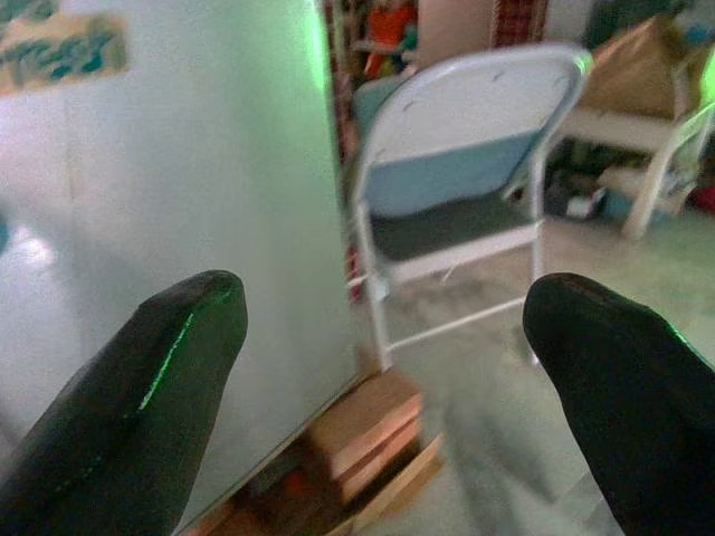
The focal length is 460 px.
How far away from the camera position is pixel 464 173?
2.974 ft

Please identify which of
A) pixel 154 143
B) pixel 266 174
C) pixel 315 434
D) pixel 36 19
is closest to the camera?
pixel 36 19

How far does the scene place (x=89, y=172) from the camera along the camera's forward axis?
15.84 inches

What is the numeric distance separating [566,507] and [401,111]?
772 millimetres

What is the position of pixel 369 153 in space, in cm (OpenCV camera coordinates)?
(1.3, -18.2, 73.0)

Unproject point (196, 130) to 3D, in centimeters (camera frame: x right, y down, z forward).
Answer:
(-16.6, -13.8, 45.6)

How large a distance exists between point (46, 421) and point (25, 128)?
0.394m

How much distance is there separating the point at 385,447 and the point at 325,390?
162 mm

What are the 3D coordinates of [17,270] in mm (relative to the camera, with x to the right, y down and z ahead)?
(-296, 3, 391)

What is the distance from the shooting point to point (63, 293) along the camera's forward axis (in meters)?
0.422

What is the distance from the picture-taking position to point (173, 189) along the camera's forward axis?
0.461 metres

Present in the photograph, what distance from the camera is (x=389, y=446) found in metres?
0.828

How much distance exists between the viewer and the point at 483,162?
35.42 inches

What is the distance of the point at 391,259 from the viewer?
856 mm

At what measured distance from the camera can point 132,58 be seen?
15.46 inches

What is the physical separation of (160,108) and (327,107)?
0.685 feet

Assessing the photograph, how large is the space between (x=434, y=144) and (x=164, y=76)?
468 millimetres

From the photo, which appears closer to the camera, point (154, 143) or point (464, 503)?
point (154, 143)

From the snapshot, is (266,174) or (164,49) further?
(266,174)

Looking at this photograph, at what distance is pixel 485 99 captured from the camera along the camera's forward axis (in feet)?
2.425

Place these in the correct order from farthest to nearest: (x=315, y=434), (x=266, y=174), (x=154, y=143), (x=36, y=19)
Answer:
1. (x=315, y=434)
2. (x=266, y=174)
3. (x=154, y=143)
4. (x=36, y=19)

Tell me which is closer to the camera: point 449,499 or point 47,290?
point 47,290

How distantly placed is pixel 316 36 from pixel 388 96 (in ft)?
0.550
